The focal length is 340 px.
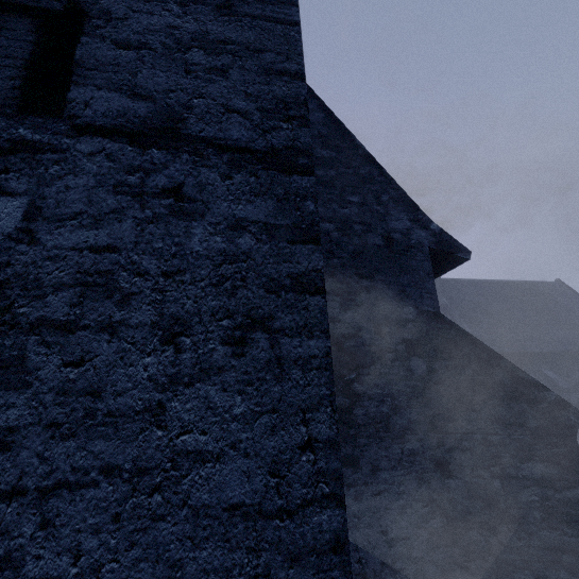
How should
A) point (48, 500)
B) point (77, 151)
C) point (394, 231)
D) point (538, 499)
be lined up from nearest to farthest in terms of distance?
1. point (48, 500)
2. point (77, 151)
3. point (538, 499)
4. point (394, 231)

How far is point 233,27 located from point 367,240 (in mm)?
3121

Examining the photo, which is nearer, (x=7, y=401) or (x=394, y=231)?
(x=7, y=401)

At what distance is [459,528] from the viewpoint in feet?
12.3

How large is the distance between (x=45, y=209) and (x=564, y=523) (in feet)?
16.4

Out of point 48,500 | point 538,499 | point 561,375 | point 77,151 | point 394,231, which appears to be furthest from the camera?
point 561,375

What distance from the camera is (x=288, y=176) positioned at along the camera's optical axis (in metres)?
1.90

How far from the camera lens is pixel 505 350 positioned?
19.3 m

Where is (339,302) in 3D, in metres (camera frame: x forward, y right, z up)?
(4.37, 0.65, -0.15)

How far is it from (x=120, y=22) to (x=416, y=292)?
4149mm

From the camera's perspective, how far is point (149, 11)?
208 centimetres

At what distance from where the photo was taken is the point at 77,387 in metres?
1.41

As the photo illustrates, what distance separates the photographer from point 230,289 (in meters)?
1.65

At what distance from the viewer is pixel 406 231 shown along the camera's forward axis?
4.89 m

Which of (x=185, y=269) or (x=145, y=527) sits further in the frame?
(x=185, y=269)

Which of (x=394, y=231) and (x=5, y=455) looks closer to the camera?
(x=5, y=455)

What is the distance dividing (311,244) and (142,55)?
1.51 m

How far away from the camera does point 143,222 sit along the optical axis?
167 cm

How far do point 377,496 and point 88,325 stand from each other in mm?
3597

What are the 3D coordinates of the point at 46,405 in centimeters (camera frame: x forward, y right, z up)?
(138, -93, -44)

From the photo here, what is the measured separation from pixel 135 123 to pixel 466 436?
438 centimetres

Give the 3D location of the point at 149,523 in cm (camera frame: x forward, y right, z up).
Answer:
(133, -52, -86)

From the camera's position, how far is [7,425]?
1338 millimetres
